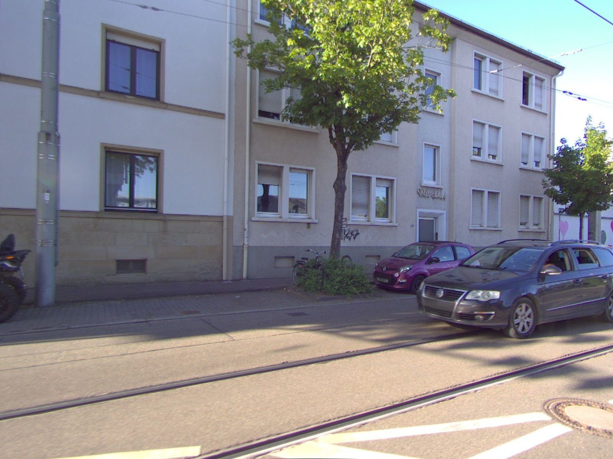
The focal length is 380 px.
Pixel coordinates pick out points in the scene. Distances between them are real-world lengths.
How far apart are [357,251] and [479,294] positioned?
27.3 ft

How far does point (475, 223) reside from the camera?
1803cm

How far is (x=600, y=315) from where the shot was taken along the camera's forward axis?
730 cm

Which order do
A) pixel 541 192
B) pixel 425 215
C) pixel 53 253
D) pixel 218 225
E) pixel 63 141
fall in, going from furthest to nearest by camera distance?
1. pixel 541 192
2. pixel 425 215
3. pixel 218 225
4. pixel 63 141
5. pixel 53 253

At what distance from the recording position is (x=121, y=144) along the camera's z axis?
1037cm

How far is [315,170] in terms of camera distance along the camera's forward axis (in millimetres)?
13347

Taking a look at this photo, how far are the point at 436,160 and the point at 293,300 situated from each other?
10.8 metres

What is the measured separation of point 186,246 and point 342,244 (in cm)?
563

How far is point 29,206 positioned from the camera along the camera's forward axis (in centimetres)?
941

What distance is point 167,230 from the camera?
35.9ft

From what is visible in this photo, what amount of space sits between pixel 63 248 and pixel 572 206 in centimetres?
2005

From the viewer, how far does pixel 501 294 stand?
5865 millimetres

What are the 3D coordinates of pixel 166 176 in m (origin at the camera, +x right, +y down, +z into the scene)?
(-4.01, -1.45, 10.93)

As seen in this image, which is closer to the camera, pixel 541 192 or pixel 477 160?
pixel 477 160

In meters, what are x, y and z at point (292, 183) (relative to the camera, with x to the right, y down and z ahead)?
(-0.60, -1.87, 15.80)

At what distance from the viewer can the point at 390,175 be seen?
15.1 metres

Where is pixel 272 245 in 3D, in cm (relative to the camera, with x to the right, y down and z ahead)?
(-113, 52, 1258)

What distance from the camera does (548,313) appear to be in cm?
606

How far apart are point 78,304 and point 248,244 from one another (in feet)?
16.8

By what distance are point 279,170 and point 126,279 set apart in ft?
18.8

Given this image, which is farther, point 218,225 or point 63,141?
point 218,225

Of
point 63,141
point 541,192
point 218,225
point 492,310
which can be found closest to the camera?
point 492,310

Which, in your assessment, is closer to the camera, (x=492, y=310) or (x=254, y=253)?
(x=492, y=310)
